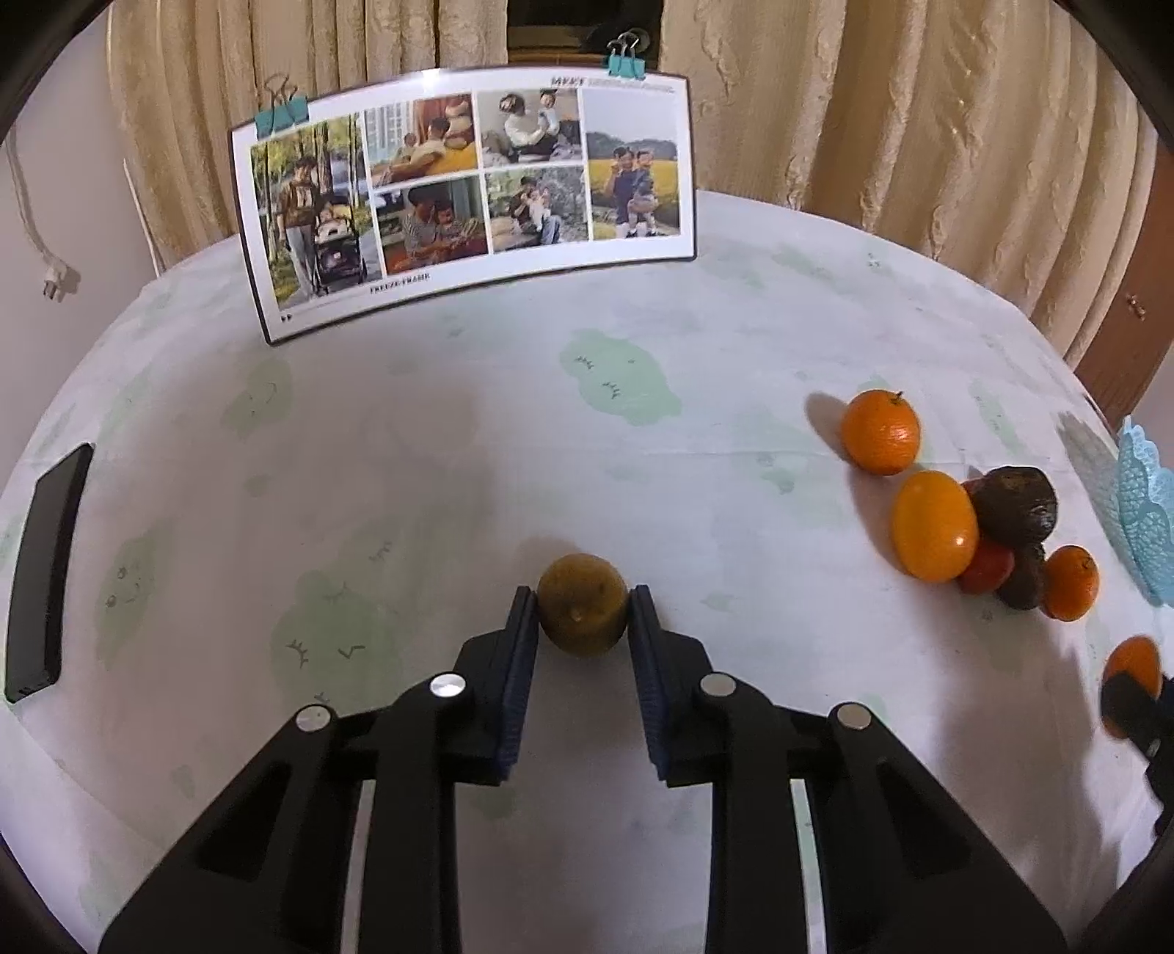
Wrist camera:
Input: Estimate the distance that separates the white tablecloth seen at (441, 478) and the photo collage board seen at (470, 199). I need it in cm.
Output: 17.5 centimeters.
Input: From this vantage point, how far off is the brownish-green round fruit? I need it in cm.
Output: 11.2 centimeters.
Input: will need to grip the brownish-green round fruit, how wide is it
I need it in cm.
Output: 2.4 centimeters.
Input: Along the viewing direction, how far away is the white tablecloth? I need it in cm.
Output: 16.4 centimeters.
